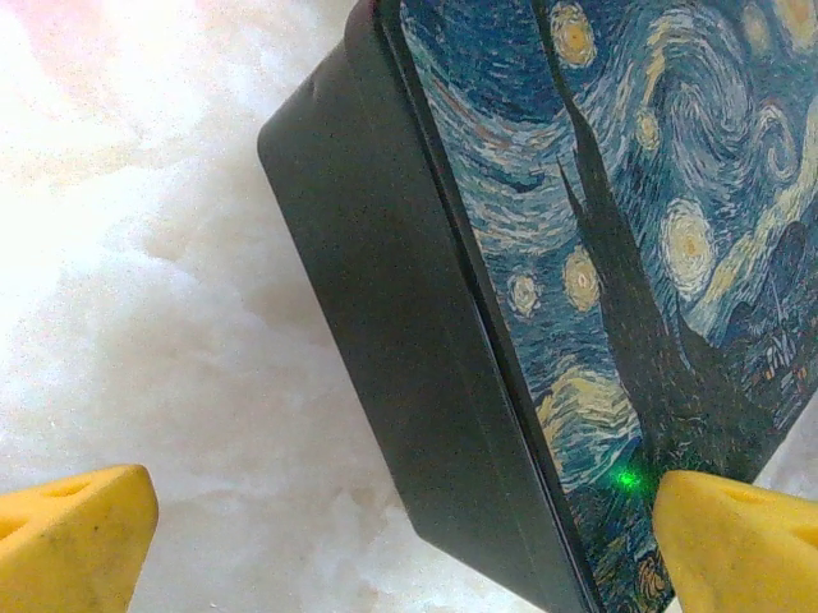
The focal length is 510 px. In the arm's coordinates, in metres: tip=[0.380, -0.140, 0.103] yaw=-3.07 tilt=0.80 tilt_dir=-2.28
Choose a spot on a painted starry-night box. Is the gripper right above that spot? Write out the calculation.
Painted starry-night box: at (614, 256)
Where the gripper would land: (249, 431)
Gap right in the picture ≈ 0.067 m
Gap up in the picture ≈ 0.052 m
Picture right, in the arm's axes = (cos(yaw), sin(yaw)) = (cos(-3.07), sin(-3.07)) = (-0.997, -0.072)
Picture up, in the arm's axes = (-sin(yaw), cos(yaw)) = (0.072, -0.997)
Move = gap right × picture right + gap up × picture up = 0.067 × (-0.997, -0.072) + 0.052 × (0.072, -0.997) = (-0.063, -0.057) m
Goal = tip + move = (0.380, -0.140) + (-0.063, -0.057) = (0.317, -0.197) m
Length of the move = √((-0.063)² + (-0.057)²) = 0.085 m
Lined up (within 0.02 m)? 0.085 ≥ 0.02, so no
